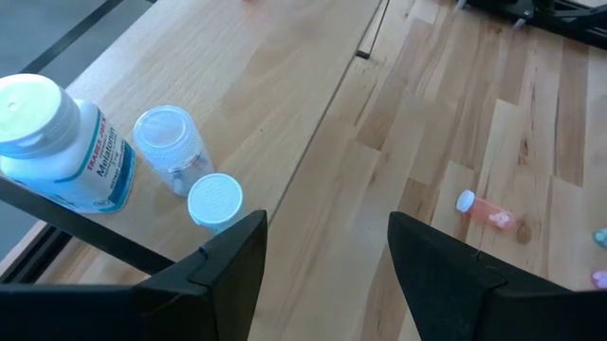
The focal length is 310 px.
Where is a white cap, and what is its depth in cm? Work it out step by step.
Location: (215, 192)
Edge pixels: (196, 222), (236, 181)
Size in pixels = sqrt((236 - 196)^2 + (222 - 181)^2) = 57 px
Actual size: about 2.7 cm
Depth = focal length * actual size / size in pixels = 310 * 2.7 / 57 = 14.7 cm
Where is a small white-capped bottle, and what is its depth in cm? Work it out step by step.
Location: (68, 157)
Edge pixels: (36, 192), (83, 100)
Size in pixels = sqrt((83 - 36)^2 + (192 - 100)^2) = 103 px
Actual size: about 5.4 cm
Depth = focal length * actual size / size in pixels = 310 * 5.4 / 103 = 16.3 cm
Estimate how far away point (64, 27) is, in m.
1.577
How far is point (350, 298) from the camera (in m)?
0.326
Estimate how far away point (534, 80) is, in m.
0.485
